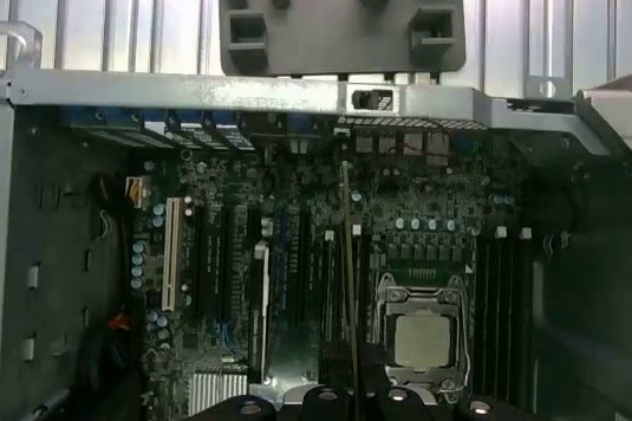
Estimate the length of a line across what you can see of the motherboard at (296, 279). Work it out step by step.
Physical size ≈ 27.4 cm
Opposite edges: (132, 294), (476, 264)
Apparent size = √((476 − 132)² + (294 − 264)²) = 345 px
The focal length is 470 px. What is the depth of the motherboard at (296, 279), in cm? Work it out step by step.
Distance from the camera = focal length × physical size / apparent size = 470 × 27.4 / 345 = 37.3 cm
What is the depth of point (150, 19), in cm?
39.2
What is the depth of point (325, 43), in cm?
39.3
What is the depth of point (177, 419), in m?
0.363
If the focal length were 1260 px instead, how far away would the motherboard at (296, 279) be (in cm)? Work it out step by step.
Distance from the camera = focal length × physical size / apparent size = 1260 × 27.4 / 345 = 100.1 cm
